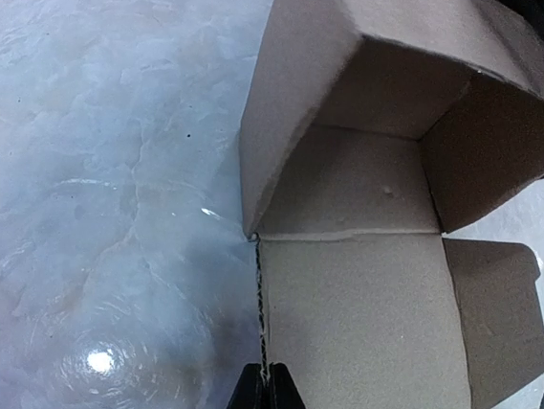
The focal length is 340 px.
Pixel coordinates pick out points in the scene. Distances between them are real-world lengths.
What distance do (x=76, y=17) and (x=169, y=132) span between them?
125mm

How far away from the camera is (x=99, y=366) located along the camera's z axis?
0.101 m

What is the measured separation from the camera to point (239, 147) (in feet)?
0.518

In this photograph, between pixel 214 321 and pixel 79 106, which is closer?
pixel 214 321

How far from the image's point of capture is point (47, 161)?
0.425 ft

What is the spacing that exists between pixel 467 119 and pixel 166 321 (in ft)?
0.520

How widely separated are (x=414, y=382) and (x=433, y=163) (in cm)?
11.2

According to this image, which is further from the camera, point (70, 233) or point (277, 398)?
point (70, 233)

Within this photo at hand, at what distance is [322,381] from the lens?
0.393 ft

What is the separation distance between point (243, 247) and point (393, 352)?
80 millimetres

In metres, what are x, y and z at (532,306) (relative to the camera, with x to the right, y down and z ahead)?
(0.153, 0.059, 0.151)

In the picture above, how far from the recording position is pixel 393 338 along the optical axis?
0.134m

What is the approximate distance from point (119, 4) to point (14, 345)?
217 millimetres

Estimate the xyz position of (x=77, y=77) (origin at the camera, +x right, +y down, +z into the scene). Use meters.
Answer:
(-0.105, -0.070, 0.154)

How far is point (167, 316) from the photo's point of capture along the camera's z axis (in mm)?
117

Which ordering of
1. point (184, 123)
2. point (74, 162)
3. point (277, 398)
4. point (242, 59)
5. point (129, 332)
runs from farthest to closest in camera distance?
point (242, 59)
point (184, 123)
point (74, 162)
point (129, 332)
point (277, 398)

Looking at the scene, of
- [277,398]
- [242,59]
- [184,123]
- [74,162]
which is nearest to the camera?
[277,398]

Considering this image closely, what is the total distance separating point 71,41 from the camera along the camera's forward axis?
16.5 centimetres

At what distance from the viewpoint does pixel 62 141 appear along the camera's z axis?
0.136 meters

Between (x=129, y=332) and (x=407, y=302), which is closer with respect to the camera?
(x=129, y=332)

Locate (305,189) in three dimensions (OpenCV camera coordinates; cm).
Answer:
(1.5, -0.7, 15.4)

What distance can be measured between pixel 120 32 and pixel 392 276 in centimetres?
20.8

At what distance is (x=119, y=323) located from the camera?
111mm
